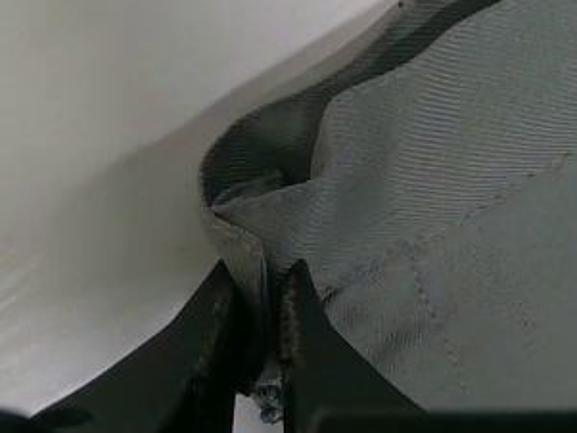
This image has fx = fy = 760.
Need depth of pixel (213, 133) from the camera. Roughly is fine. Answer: 15 cm.
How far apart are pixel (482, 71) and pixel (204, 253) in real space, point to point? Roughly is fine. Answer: 7 cm.
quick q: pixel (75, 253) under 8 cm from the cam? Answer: No.
